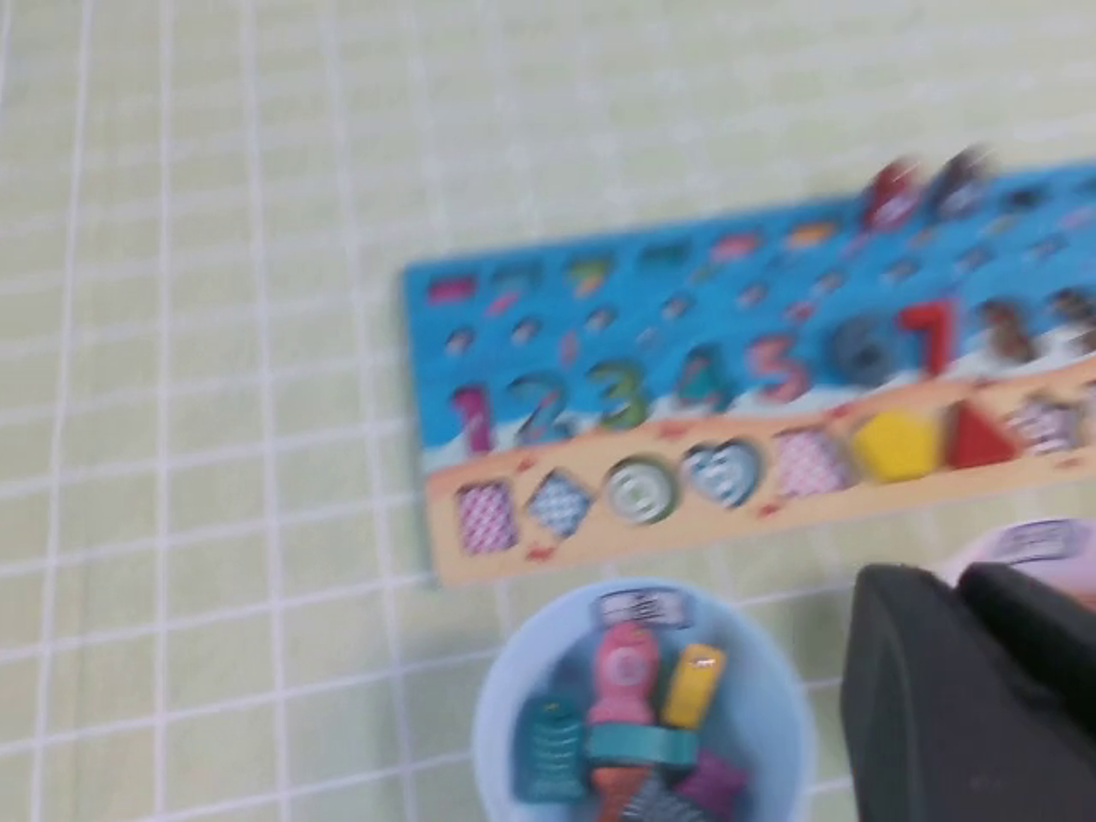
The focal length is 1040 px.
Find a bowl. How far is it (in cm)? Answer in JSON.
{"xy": [495, 720], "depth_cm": 38.7}
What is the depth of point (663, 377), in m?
0.497
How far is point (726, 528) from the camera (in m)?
0.459
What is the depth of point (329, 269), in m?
0.542
